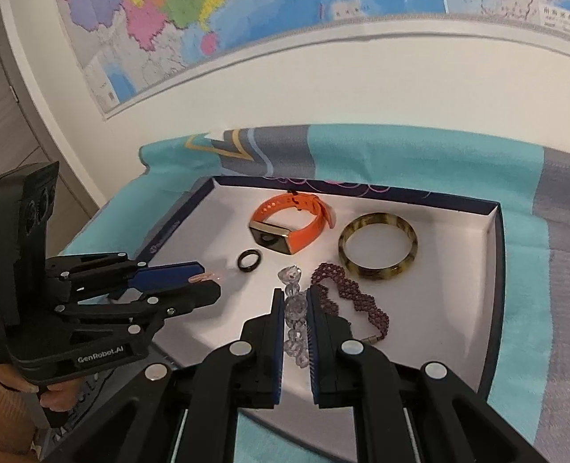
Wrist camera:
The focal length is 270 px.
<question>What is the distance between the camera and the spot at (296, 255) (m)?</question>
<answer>0.222 metres</answer>
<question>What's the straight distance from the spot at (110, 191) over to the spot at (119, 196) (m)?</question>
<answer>0.762 metres</answer>
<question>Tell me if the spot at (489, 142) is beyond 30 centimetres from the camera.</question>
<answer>no</answer>
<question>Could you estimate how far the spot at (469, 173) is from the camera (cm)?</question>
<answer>21.0 centimetres</answer>
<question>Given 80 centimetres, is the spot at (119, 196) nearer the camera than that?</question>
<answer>yes</answer>
